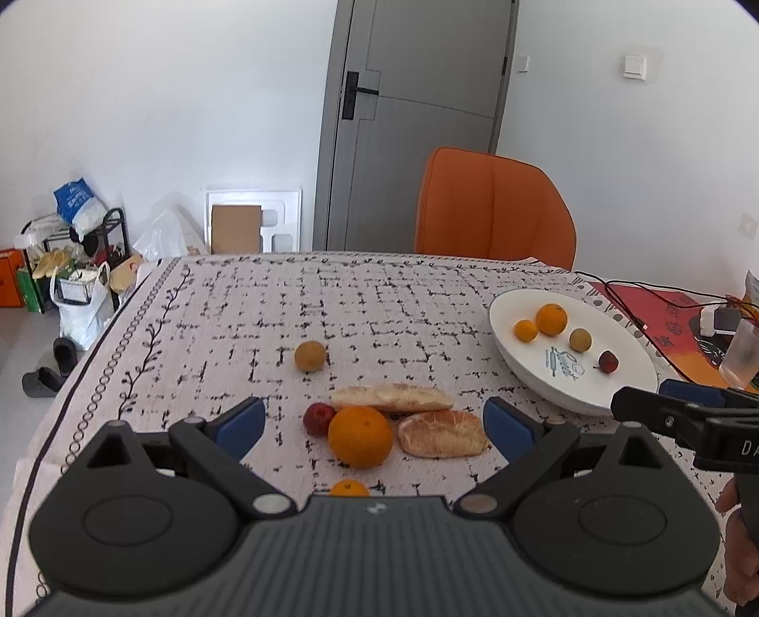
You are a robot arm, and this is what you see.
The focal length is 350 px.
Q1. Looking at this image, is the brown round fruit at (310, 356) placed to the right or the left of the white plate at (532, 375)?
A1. left

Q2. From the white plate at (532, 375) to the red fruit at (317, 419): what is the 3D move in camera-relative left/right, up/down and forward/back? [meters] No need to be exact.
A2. left by 0.17, down by 0.02, back by 0.04

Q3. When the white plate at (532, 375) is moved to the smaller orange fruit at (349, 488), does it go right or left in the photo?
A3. left

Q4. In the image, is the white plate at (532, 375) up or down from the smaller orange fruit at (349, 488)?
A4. up

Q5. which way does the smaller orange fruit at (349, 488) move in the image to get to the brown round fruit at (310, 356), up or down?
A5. up

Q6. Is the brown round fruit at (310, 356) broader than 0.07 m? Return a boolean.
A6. False

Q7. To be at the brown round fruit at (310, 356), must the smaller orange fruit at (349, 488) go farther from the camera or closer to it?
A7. farther

